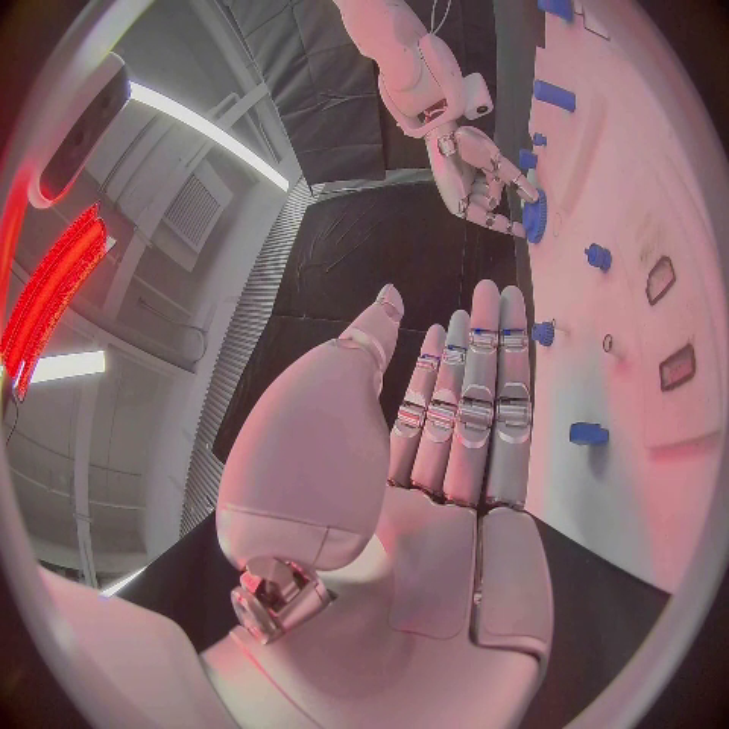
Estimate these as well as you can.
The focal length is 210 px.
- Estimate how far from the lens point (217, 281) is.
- Close to 1.55 m.
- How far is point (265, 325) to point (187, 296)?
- ~1.12 m
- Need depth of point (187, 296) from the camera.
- About 1.46 m from the camera.
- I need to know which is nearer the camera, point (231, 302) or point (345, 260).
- Point (345, 260) is closer.
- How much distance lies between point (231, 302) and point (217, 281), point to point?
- About 0.34 m, straight-line.
